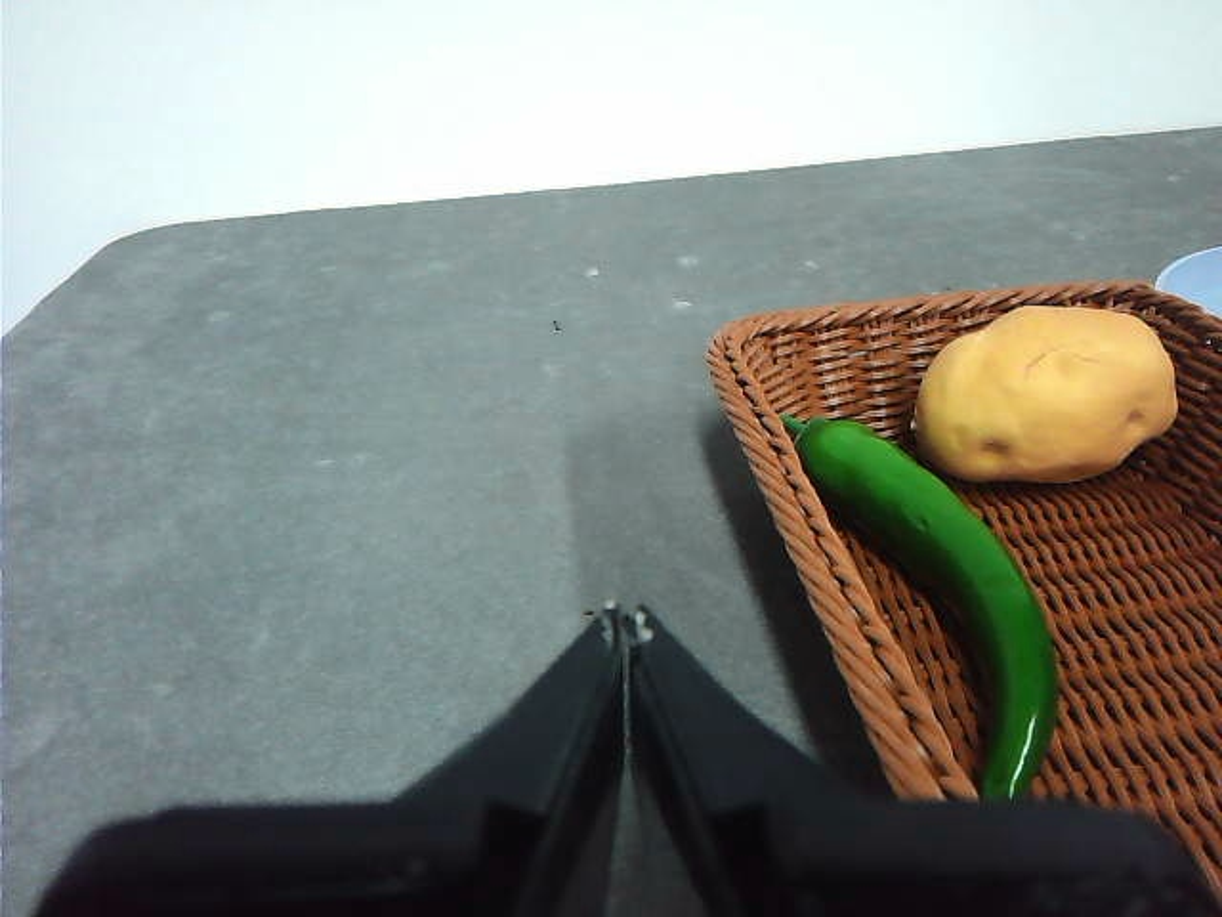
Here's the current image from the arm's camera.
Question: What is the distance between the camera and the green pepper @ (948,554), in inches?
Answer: 10.3in

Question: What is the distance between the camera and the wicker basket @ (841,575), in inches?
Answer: 8.9in

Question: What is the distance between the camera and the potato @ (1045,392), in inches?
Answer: 11.5in

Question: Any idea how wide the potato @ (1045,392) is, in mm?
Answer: 87mm

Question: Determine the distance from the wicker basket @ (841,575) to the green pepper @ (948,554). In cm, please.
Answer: 5.5cm

